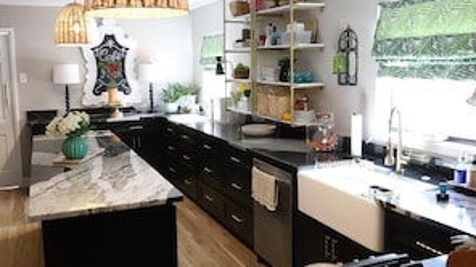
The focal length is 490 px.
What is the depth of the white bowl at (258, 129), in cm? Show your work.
Edges: (240, 130), (276, 130)
Physical size ≈ 33.0 cm
Apparent size = 276 - 240 = 36 px
Distance = focal length · physical size / apparent size = 490 · 33.0 / 36 = 449.2 cm
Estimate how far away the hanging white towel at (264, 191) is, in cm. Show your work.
Edges: (252, 166), (276, 210)
Physical size ≈ 35.8 cm
Apparent size = √((276 - 252)² + (210 - 166)²) = 50 px
Distance = focal length · physical size / apparent size = 490 · 35.8 / 50 = 350.8 cm
